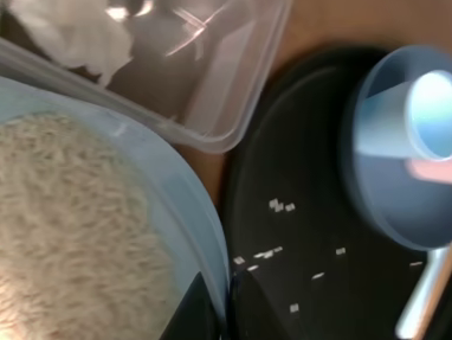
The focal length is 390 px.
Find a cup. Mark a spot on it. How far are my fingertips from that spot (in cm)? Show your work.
Where the fingertips would meet: pixel (221, 289), depth ≈ 9.5 cm
Cup: pixel (413, 117), depth ≈ 31.6 cm
Ahead = object depth − fingertip depth = 31.6 − 9.5 = 22.1 cm
Right of the fingertips ≈ 15.6 cm
Down from the fingertips ≈ -6.3 cm
Total distance = √(ahead² + right² + down²) = √(22.1² + 15.6² + (-6.3)²) = 27.8 cm
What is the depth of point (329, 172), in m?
0.381
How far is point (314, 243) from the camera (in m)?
0.365
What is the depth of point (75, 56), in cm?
26.6
